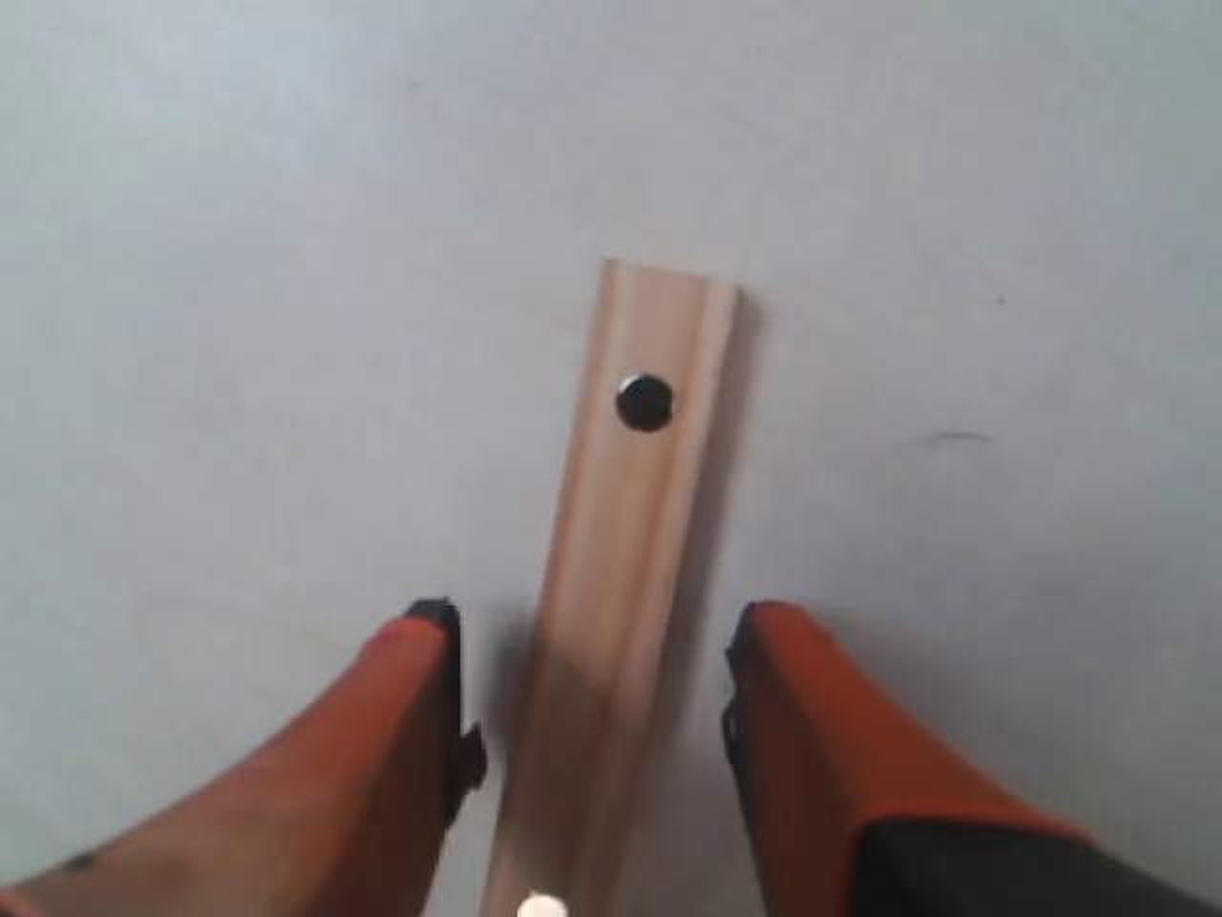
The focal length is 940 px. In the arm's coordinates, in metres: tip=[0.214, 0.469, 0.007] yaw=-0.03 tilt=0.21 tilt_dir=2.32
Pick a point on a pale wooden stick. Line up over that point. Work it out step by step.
Pale wooden stick: at (638, 476)
Spot straight below the gripper: (608, 655)
Error right in the image ≈ 0.003 m
Error up in the image ≈ 0.023 m
Image right, in the arm's axes = (cos(yaw), sin(yaw)) = (cos(-0.03), sin(-0.03)) = (1.000, -0.030)
Image up, in the arm's axes = (-sin(yaw), cos(yaw)) = (0.030, 1.000)
Move = error right × image right + error up × image up = 0.003 × (1.000, -0.030) + 0.023 × (0.030, 1.000) = (0.004, 0.023) m
Target = tip + move = (0.214, 0.469) + (0.004, 0.023) = (0.218, 0.492) m
Length of the move = √(0.004² + 0.023²) = 0.023 m
Already lined up (within 0.02 m)? 0.023 ≥ 0.02, so no
